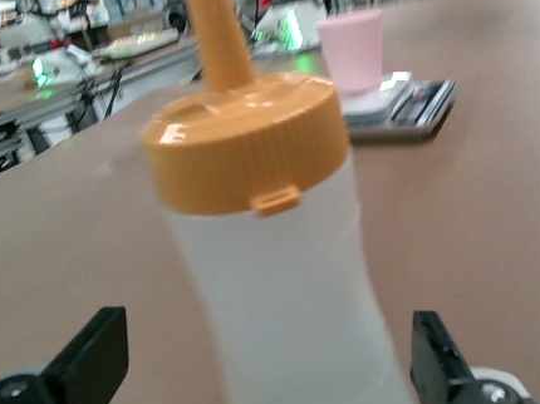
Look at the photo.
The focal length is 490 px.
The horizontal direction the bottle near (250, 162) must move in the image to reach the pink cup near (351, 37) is right.
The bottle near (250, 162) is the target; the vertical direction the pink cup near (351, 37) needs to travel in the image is down.
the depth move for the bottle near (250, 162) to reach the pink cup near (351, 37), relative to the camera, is farther
